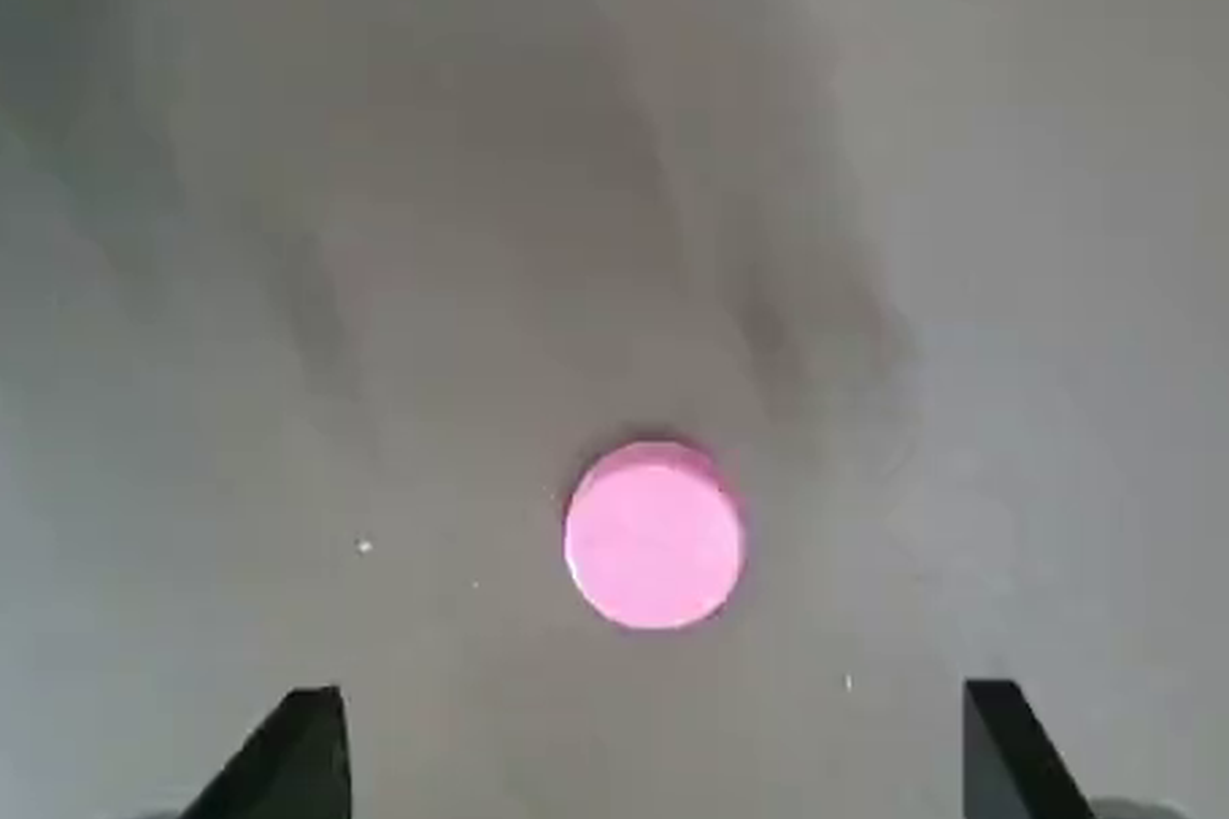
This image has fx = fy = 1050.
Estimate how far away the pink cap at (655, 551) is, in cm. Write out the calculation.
Real size: about 4.1 cm
Opposite edges: (655, 439), (655, 628)
Apparent size = 628 - 439 = 189 px
Distance from the camera = focal length * real size / apparent size = 1050 * 4.1 / 189 = 22.8 cm
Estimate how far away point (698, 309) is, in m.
0.224
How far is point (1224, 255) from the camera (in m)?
0.221
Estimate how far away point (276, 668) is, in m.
0.242
